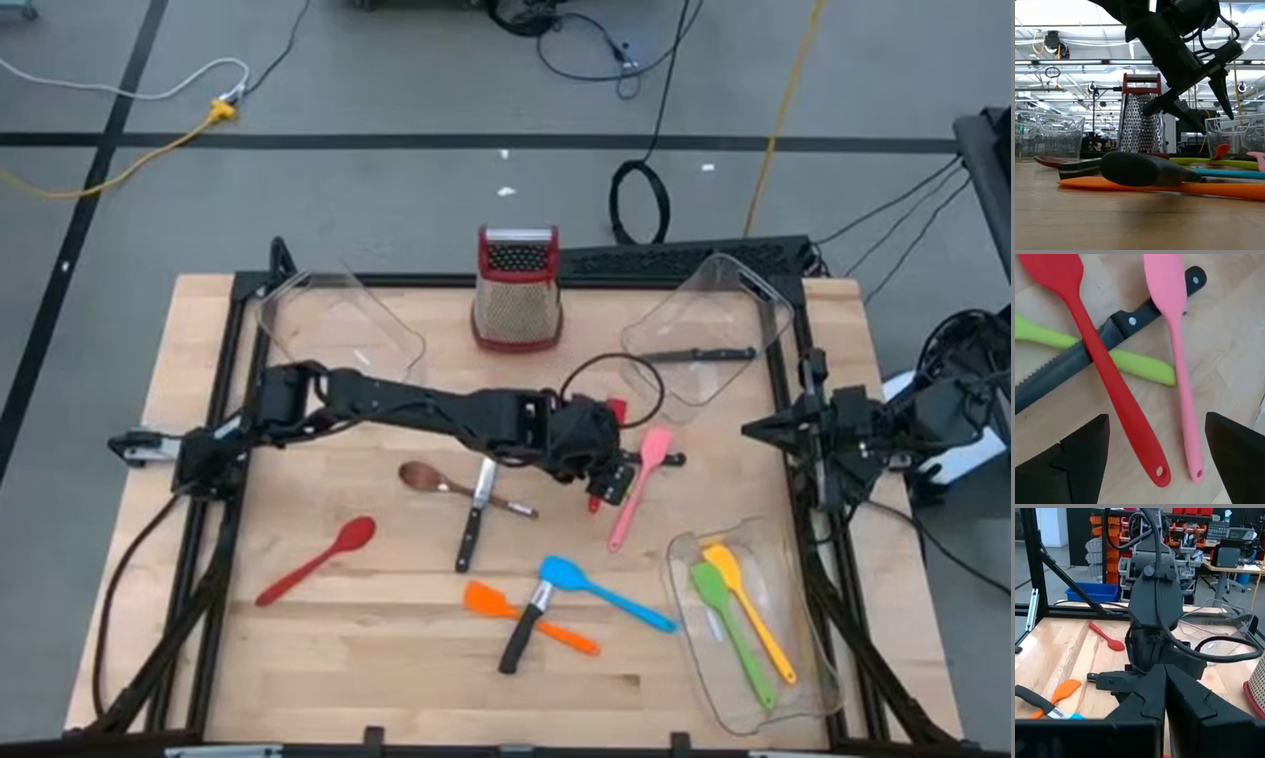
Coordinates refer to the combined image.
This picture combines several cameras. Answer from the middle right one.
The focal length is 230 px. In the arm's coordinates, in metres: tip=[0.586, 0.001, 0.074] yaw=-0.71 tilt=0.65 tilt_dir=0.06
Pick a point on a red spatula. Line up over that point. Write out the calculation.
Red spatula: pixel (1105, 373)
Spot straight below the gripper: (1121, 416)
Error right in the picture ≈ -0.008 m
Error up in the picture ≈ 0.028 m
Picture right, in the arm's axes = (cos(yaw), sin(yaw)) = (cos(-0.71), sin(-0.71)) = (0.758, -0.652)
Picture up, in the arm's axes = (-sin(yaw), cos(yaw)) = (0.652, 0.758)
Move = error right × picture right + error up × picture up = -0.008 × (0.758, -0.652) + 0.028 × (0.652, 0.758) = (0.012, 0.026) m
New position = tip + move = (0.586, 0.001) + (0.012, 0.026) = (0.598, 0.027) m
Length of the move = √(0.012² + 0.026²) = 0.029 m
Already lined up (within 0.02 m)? 0.029 ≥ 0.02, so no
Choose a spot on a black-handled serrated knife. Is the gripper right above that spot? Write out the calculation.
Black-handled serrated knife: pixel (1067, 368)
Spot straight below the gripper: (1121, 416)
Error right in the picture ≈ -0.032 m
Error up in the picture ≈ 0.031 m
Picture right, in the arm's axes = (cos(yaw), sin(yaw)) = (cos(-0.71), sin(-0.71)) = (0.758, -0.652)
Picture up, in the arm's axes = (-sin(yaw), cos(yaw)) = (0.652, 0.758)
Move = error right × picture right + error up × picture up = -0.032 × (0.758, -0.652) + 0.031 × (0.652, 0.758) = (-0.004, 0.044) m
New position = tip + move = (0.586, 0.001) + (-0.004, 0.044) = (0.582, 0.045) m
Length of the move = √((-0.004)² + 0.044²) = 0.044 m
Lined up (within 0.02 m)? 0.044 ≥ 0.02, so no
